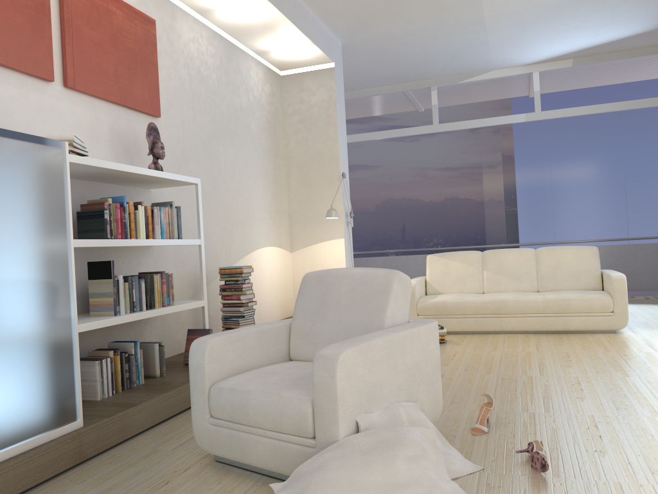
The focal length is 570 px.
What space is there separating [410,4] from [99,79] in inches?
144

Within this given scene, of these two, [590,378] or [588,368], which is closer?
[590,378]

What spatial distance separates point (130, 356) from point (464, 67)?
690 centimetres

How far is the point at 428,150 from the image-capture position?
14764 millimetres

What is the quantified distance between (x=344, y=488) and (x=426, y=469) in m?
0.34

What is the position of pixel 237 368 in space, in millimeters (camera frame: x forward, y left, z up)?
(2811, 452, -601)

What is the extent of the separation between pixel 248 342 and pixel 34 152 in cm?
134

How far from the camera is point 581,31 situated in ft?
24.1

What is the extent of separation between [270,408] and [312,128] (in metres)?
5.13

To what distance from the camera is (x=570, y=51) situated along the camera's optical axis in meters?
8.12

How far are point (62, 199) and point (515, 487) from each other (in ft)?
7.80

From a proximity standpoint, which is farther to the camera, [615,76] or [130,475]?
[615,76]

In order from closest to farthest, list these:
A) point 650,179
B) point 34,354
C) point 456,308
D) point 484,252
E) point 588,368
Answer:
point 34,354 < point 588,368 < point 456,308 < point 484,252 < point 650,179

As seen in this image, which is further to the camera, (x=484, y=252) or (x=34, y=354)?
(x=484, y=252)

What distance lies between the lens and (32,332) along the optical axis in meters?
2.53

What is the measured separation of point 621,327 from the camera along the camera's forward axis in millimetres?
5462

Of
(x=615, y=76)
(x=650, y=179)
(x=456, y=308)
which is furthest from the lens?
(x=615, y=76)

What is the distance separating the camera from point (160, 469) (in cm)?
260

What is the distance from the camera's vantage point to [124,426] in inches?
119

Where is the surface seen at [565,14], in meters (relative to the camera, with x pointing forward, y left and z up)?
(6.74, -2.80, 2.75)

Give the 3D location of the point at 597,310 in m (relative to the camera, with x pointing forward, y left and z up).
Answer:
(5.52, -2.60, -0.61)

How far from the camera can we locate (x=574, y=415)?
10.0 feet

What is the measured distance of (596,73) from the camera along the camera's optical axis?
8.96m
